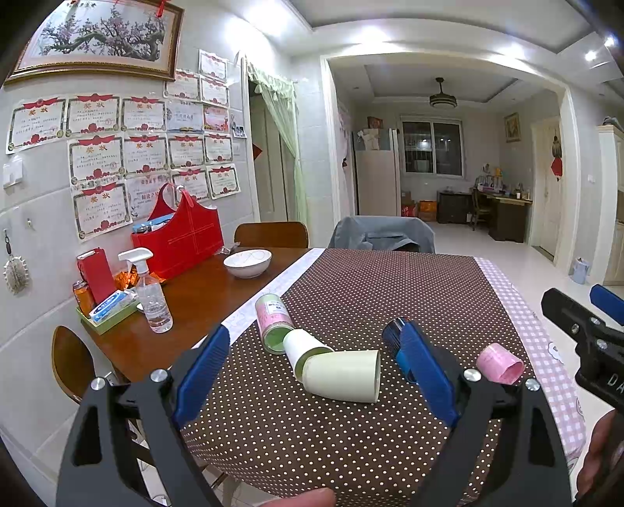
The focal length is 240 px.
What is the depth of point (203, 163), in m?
1.194
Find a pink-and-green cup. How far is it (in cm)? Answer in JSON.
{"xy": [273, 322], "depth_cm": 42.6}
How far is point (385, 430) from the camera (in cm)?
25.7
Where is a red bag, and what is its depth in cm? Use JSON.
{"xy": [181, 234], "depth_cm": 87.5}
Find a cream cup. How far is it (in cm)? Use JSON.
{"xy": [345, 374], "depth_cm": 28.4}
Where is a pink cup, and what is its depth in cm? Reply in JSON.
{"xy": [499, 363], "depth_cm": 26.1}
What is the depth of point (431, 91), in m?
3.252
